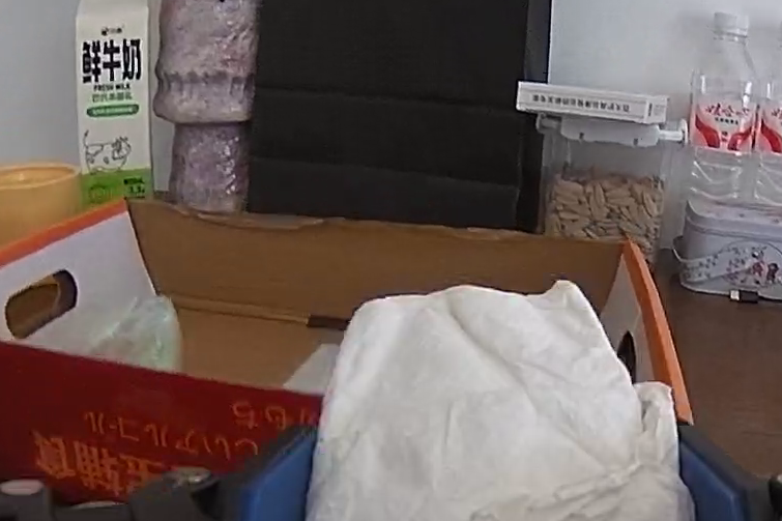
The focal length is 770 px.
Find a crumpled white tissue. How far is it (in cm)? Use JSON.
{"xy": [494, 454], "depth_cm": 12.7}
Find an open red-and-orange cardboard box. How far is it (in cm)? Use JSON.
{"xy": [100, 402], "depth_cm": 24.6}
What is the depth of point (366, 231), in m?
0.457
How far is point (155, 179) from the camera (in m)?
0.739
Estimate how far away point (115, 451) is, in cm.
25.2
